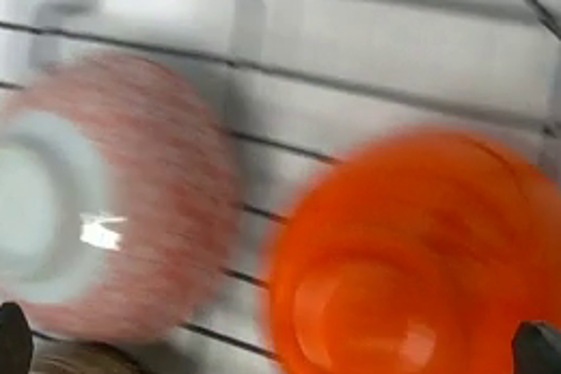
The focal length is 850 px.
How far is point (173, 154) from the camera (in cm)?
29.8
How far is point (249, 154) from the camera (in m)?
0.34
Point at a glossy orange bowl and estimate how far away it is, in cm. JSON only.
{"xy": [430, 243], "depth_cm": 23.4}
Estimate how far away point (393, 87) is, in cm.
31.4
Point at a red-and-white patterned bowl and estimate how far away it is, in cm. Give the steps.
Location: (100, 212)
Edges: (101, 52), (101, 340)
Span in pixels = 340 - 52 = 288 px
Actual span: about 10.7 cm
Depth = focal length * actual span / span in pixels = 850 * 10.7 / 288 = 31.6 cm
